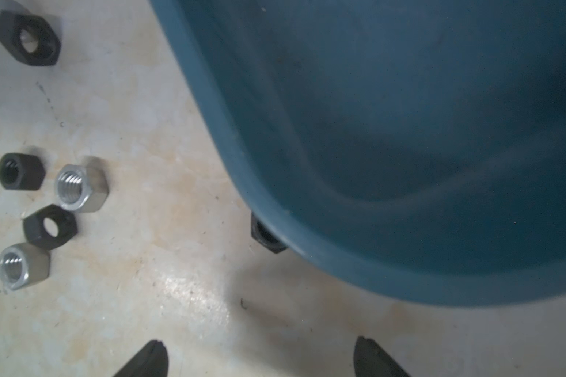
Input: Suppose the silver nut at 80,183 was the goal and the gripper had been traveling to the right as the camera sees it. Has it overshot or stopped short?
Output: Overshot
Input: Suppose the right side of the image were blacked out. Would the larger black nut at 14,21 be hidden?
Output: No
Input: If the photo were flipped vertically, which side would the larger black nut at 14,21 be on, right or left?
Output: Left
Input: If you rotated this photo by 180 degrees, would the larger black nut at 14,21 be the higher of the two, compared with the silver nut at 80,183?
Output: No
